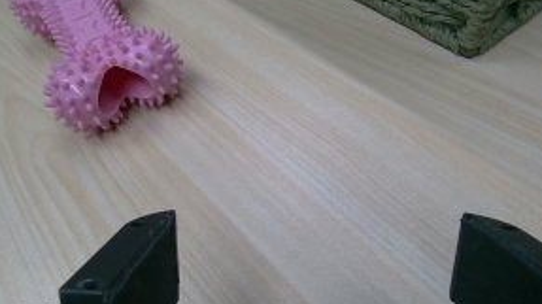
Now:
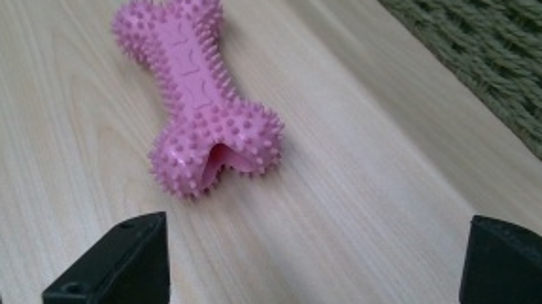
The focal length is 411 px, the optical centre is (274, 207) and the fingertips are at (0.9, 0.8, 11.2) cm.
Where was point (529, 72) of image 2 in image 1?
out of view
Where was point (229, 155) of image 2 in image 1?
[128, 83]
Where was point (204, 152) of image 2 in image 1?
[96, 73]
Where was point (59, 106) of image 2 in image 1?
out of view
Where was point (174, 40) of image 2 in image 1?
out of view
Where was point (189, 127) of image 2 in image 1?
[81, 56]
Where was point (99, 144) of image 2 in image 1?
[6, 112]
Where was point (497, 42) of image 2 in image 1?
out of view
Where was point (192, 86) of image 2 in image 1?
[84, 27]
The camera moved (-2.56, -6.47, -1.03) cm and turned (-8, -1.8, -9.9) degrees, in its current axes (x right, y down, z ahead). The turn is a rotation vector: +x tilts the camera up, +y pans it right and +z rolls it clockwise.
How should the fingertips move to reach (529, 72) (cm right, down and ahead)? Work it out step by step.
Same point in image 1: out of view, so can't triangulate
Depth by eye ≈ 16.8 cm
Right of the camera ≈ 10.6 cm
Down from the camera ≈ -5.6 cm
From the fingertips = (right, down, depth) - fingertips = (10.6, -5.6, 16.8) - (0.9, 0.8, 11.2) = (9.7, -6.4, 5.6) cm
Between the fingers? no
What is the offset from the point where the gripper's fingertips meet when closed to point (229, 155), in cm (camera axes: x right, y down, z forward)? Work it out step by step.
Same point in image 1: (128, 83)
Lens distortion: small
Without the rotation = (128, 83) rotated by (8, 1.8, 9.9) degrees = (164, -5)
Parallax in y = -5 - 155 = -160 px
Pixels from centre = -5 - 207 = -212 px
Depth = (focal length × move down - pixels from centre × move ahead) / parallax = (411 × (-6.47) - (-212) × (-1.03)) / (-160) = (-2659.17 - 218.36) / (-160) = -2877.53 / (-160) = 18.0 cm
Right of the camera = (x - centre x) × depth / focal length = (229 - 274) × 18.0 / 411 = -2.0 cm
Down from the camera = (y - centre y) × depth / focal length = (155 - 207) × 18.0 / 411 = -2.3 cm
From the fingertips = (right, down, depth) - fingertips = (-2.0, -2.3, 18.0) - (0.9, 0.8, 11.2) = (-2.9, -3.1, 6.8) cm
Between the fingers? no
